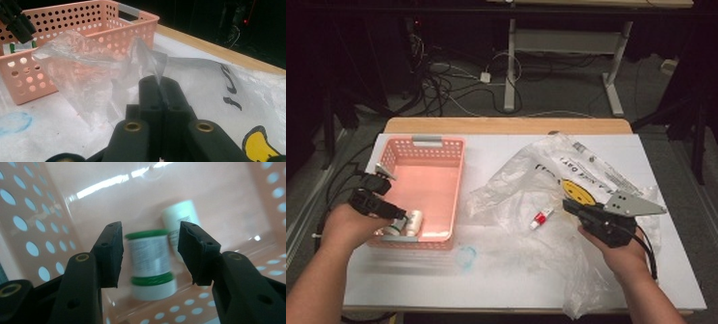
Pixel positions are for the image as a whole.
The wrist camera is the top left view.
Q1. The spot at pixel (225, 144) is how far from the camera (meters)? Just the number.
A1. 0.062

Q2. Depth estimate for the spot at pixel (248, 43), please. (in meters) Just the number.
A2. 1.892

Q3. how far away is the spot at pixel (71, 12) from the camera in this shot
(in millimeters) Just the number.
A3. 503

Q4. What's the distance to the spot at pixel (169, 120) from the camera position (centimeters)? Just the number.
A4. 7.8

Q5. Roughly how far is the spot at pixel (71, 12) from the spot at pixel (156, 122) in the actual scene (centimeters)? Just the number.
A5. 49.2

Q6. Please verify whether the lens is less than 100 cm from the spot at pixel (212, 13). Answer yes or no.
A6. no

